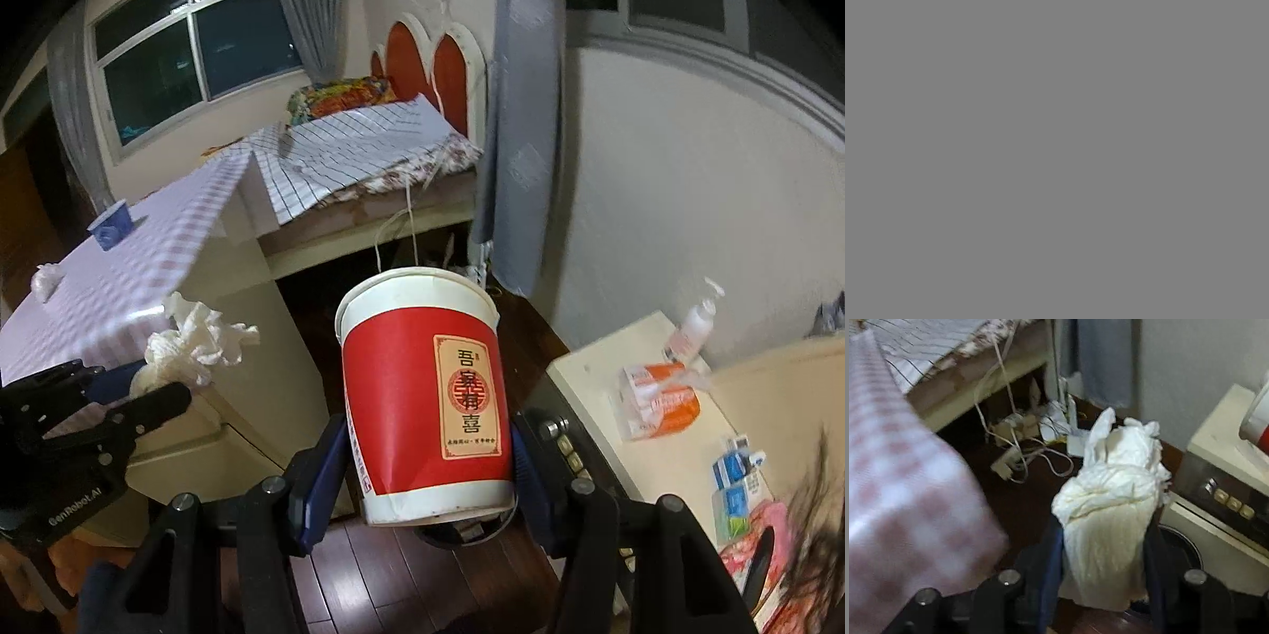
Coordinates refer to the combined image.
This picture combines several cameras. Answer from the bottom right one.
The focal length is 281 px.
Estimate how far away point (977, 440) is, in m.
1.195
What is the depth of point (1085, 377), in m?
0.871
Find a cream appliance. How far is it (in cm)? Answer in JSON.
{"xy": [1247, 507], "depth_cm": 51.7}
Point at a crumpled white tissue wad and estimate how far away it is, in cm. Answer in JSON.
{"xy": [1109, 507], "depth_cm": 11.0}
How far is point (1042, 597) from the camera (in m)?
0.071
